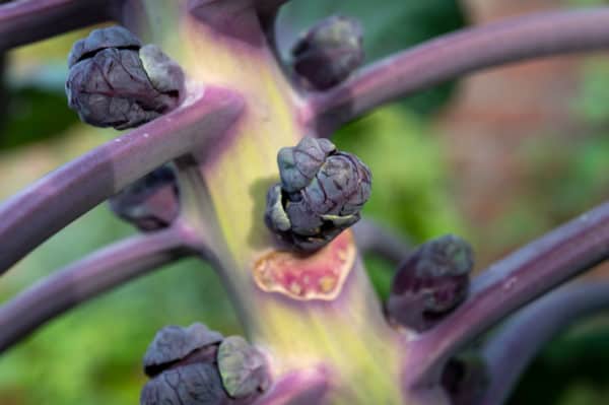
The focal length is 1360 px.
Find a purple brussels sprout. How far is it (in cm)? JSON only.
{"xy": [121, 79], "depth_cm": 29.1}
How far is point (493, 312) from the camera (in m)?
0.31
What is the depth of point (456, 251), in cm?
32.0
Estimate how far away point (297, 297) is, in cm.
31.1
